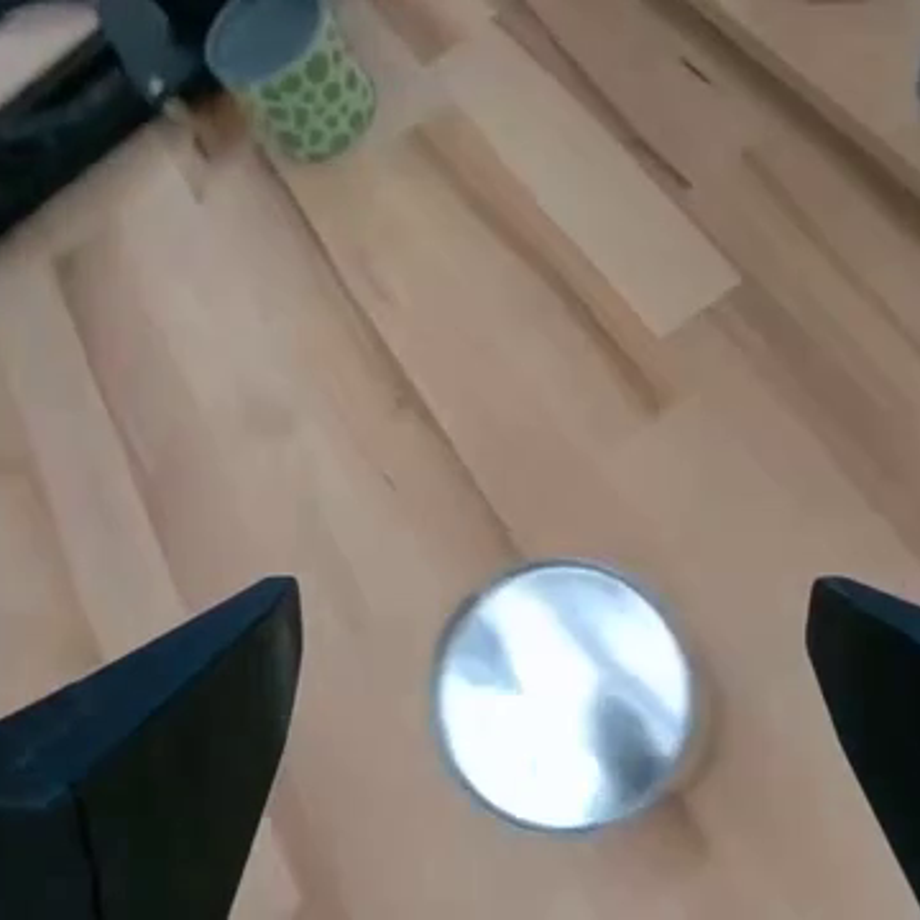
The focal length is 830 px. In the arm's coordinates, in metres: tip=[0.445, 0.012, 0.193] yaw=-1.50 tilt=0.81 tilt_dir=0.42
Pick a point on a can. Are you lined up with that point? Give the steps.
Can: pixel (563, 691)
Going straight down, the gripper lands at: (674, 696)
Error right in the image ≈ -0.027 m
Error up in the image ≈ 0.002 m
Image right, in the arm's axes = (cos(yaw), sin(yaw)) = (cos(-1.50), sin(-1.50)) = (0.071, -0.997)
Image up, in the arm's axes = (-sin(yaw), cos(yaw)) = (0.997, 0.071)
Move = error right × image right + error up × image up = -0.027 × (0.071, -0.997) + 0.002 × (0.997, 0.071) = (0.000, 0.027) m
Goal = tip + move = (0.445, 0.012) + (0.000, 0.027) = (0.445, 0.039) m
Distance to move = √(0.000² + 0.027²) = 0.027 m
Lined up (within 0.02 m)? 0.027 ≥ 0.02, so no
